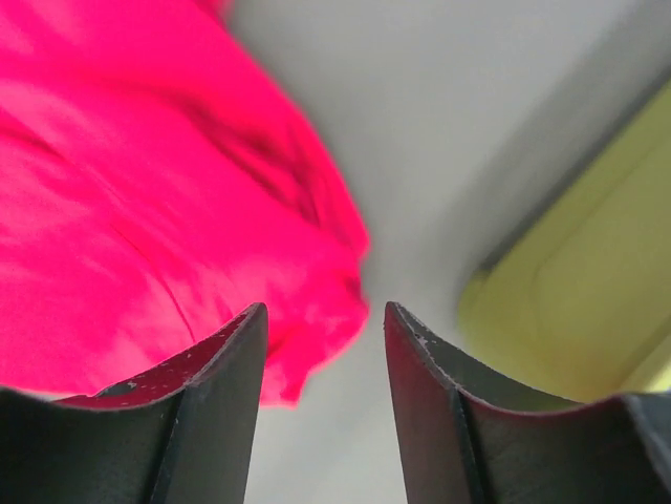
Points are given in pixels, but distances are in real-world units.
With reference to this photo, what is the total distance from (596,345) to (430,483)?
0.587 ft

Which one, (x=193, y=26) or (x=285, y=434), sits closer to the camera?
(x=193, y=26)

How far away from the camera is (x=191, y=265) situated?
25.0 cm

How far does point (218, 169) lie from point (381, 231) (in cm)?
13.4

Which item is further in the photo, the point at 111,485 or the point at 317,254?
the point at 317,254

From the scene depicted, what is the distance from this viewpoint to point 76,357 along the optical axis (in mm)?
270

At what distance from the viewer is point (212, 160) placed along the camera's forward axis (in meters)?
0.212

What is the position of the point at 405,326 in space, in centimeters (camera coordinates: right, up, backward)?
(2.0, -2.0, -11.7)

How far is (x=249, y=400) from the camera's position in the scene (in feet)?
0.376

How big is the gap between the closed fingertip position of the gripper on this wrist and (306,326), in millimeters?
128

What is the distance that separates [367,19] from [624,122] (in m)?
0.234

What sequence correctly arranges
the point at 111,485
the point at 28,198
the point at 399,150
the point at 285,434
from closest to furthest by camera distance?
the point at 111,485
the point at 28,198
the point at 399,150
the point at 285,434

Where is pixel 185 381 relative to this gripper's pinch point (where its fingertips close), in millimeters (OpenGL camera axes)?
(-25, -4, 70)

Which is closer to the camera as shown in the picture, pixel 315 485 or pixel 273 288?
pixel 273 288

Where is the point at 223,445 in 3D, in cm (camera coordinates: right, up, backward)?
(-2.4, -4.1, -8.8)

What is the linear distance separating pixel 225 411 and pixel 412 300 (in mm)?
256

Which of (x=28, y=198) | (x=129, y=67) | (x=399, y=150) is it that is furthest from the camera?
(x=399, y=150)

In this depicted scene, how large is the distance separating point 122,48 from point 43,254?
0.132 meters

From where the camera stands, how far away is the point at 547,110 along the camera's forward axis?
31.3 cm

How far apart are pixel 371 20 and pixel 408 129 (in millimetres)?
73

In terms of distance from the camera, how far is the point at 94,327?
26.6 cm

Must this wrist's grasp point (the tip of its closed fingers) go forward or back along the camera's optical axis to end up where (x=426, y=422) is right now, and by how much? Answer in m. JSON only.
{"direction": "back", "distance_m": 0.062}

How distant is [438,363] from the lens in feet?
0.297

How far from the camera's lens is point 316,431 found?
0.343 meters

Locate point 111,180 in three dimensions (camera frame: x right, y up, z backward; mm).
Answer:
(-118, 40, -215)

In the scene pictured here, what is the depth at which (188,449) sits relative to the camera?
2.58 inches

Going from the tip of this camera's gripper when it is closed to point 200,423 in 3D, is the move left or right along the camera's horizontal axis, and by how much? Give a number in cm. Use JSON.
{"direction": "left", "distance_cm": 2.0}
